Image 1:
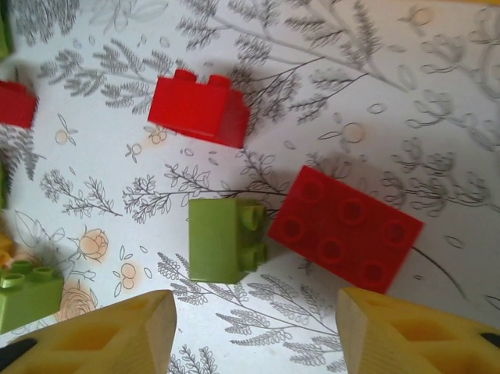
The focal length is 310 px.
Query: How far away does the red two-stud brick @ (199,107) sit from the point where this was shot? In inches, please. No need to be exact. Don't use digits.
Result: Five inches
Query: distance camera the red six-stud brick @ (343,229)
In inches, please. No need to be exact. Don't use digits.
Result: Four inches
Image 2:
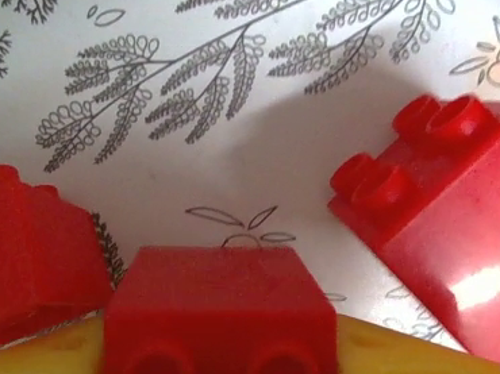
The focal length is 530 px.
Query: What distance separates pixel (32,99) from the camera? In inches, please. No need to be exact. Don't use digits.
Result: Four inches
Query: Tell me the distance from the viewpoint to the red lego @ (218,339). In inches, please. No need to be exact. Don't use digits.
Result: Three inches
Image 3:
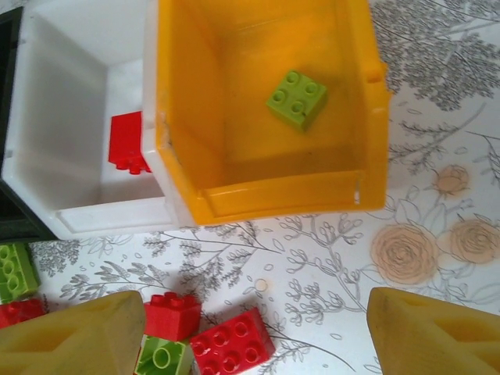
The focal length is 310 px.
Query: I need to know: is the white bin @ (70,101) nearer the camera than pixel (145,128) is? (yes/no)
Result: No
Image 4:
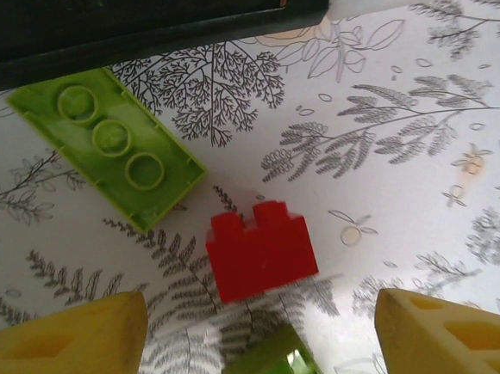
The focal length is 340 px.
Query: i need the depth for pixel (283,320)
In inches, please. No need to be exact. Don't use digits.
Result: Five inches
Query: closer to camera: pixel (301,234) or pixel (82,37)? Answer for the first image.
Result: Pixel (301,234)
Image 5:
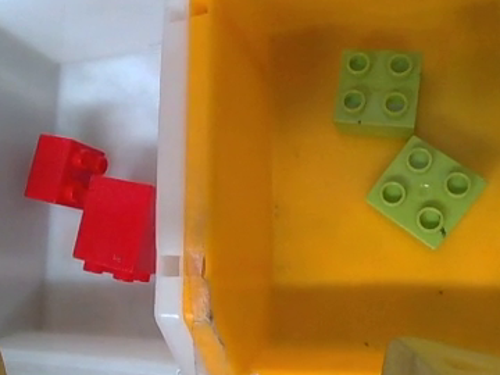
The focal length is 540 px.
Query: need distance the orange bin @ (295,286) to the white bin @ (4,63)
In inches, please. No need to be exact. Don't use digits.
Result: Seven inches
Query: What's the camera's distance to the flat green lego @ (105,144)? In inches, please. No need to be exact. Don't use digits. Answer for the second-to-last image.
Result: Five inches
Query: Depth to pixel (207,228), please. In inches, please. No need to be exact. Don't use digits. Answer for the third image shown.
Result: Nine inches
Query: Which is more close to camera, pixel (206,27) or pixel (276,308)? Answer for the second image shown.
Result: Pixel (276,308)
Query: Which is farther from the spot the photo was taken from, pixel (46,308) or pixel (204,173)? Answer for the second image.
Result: Pixel (204,173)
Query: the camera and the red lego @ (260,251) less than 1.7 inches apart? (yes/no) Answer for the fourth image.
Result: No
